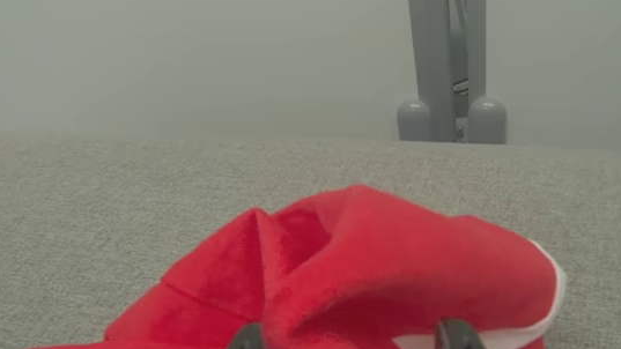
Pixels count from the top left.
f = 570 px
Where along the depth axis is the surface at (117, 123), counting from the camera? 82.8 cm
Where along the depth axis is the surface at (331, 97), counting from the camera? 66.6 cm
Where along the depth axis is the surface at (131, 65), counting from the camera? 75.8 cm
Where along the depth axis is the surface at (84, 39), counting from the camera? 76.2 cm
Where along the depth axis is the surface at (37, 17), counting from the camera? 77.5 cm
Where along the depth axis is the surface at (229, 81), counting from the camera? 70.9 cm
